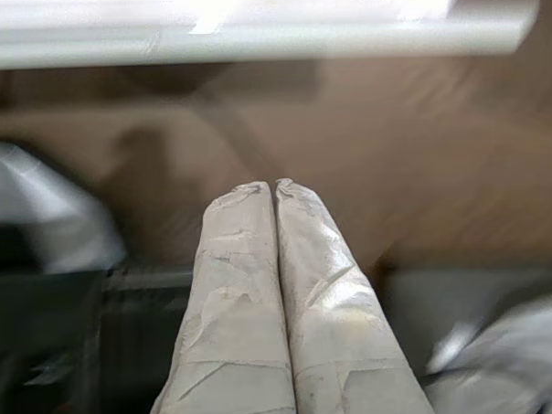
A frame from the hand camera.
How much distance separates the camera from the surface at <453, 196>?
1.077 m.
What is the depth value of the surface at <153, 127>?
0.942 m.
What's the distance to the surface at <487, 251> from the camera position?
1.130 m.
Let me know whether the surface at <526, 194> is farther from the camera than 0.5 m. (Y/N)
Y.
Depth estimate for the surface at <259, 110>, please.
0.964 m.
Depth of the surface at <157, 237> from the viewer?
1.004 m.
